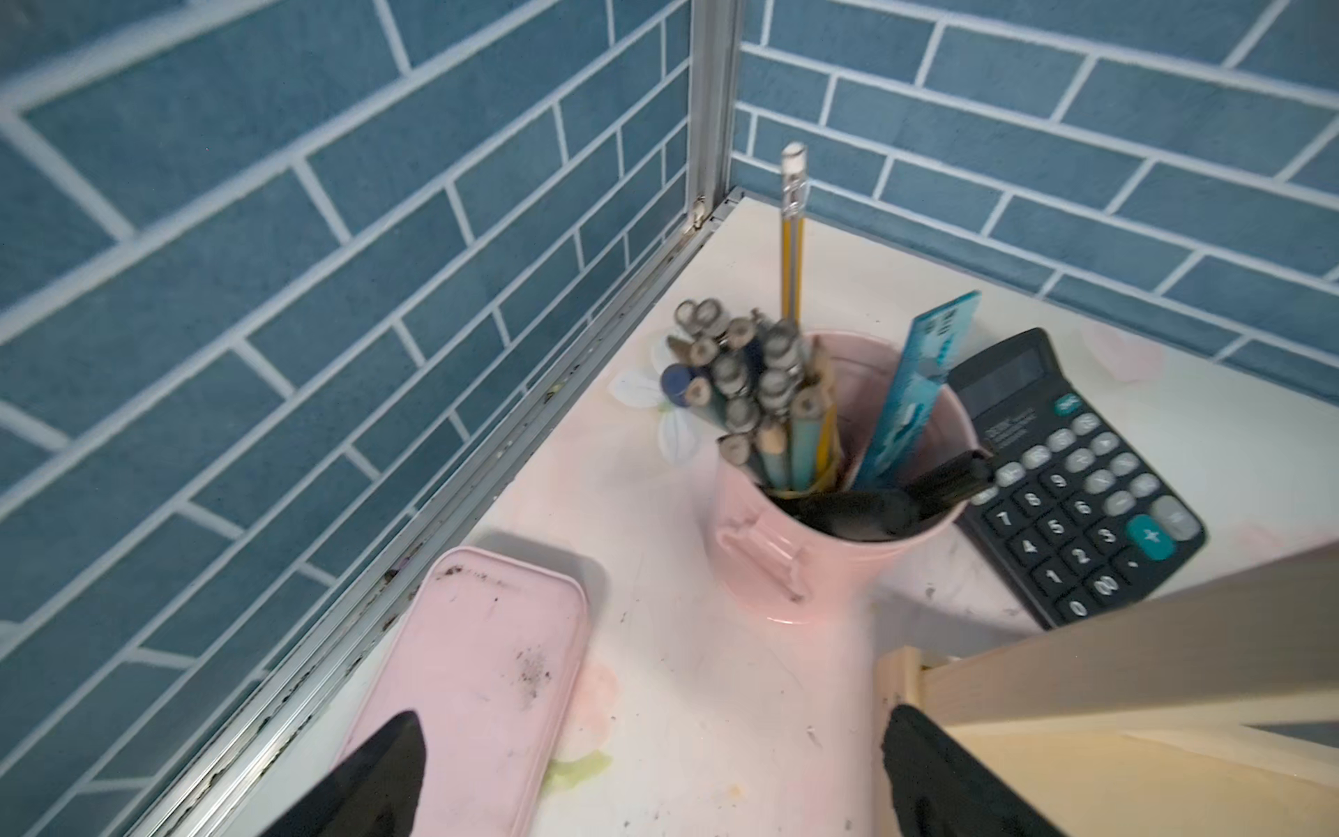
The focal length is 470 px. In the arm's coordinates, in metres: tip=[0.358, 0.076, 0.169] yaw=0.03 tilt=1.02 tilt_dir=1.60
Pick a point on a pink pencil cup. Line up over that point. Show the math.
Pink pencil cup: pixel (792, 570)
Where the gripper would land: (654, 741)
Gap right in the image ~ 0.054 m
Gap up in the image ~ 0.050 m
Image right, in the arm's axes = (cos(yaw), sin(yaw)) = (cos(0.03), sin(0.03)) = (1.000, 0.030)
Image up, in the arm's axes = (-sin(yaw), cos(yaw)) = (-0.030, 1.000)
Move = gap right * image right + gap up * image up = 0.054 * (1.000, 0.030) + 0.050 * (-0.030, 1.000) = (0.052, 0.052) m
Target = tip + move = (0.358, 0.076) + (0.052, 0.052) = (0.410, 0.128) m
Distance to move = sqrt(0.052**2 + 0.052**2) = 0.074 m
Lined up before moving (within 0.02 m)? 0.074 >= 0.02, so no
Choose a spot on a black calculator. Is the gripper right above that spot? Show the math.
Black calculator: pixel (1085, 530)
Where the gripper would land: (654, 741)
Gap right in the image ~ 0.241 m
Gap up in the image ~ 0.095 m
Image right, in the arm's axes = (cos(yaw), sin(yaw)) = (cos(0.03), sin(0.03)) = (1.000, 0.030)
Image up, in the arm's axes = (-sin(yaw), cos(yaw)) = (-0.030, 1.000)
Move = gap right * image right + gap up * image up = 0.241 * (1.000, 0.030) + 0.095 * (-0.030, 1.000) = (0.238, 0.102) m
Target = tip + move = (0.358, 0.076) + (0.238, 0.102) = (0.596, 0.178) m
Distance to move = sqrt(0.238**2 + 0.102**2) = 0.259 m
Lined up (within 0.02 m)? 0.259 >= 0.02, so no
